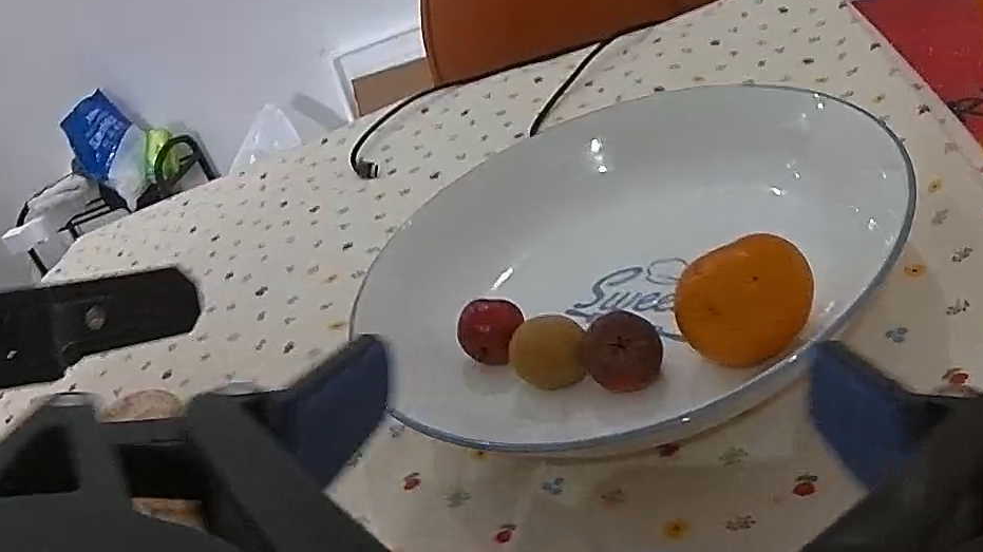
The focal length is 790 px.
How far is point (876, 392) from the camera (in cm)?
10.1
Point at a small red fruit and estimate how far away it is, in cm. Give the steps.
Position in the image: (490, 329)
Edges: (475, 360), (499, 297)
Apparent size = √((499 − 475)² + (360 − 297)²) = 67 px
Actual size ≈ 2.5 cm
Distance = focal length × actual size / apparent size = 790 × 2.5 / 67 = 29.5 cm
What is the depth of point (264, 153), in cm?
174.1
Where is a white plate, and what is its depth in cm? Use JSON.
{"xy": [875, 164], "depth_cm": 27.2}
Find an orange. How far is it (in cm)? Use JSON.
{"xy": [745, 298], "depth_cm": 23.1}
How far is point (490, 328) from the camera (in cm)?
27.8
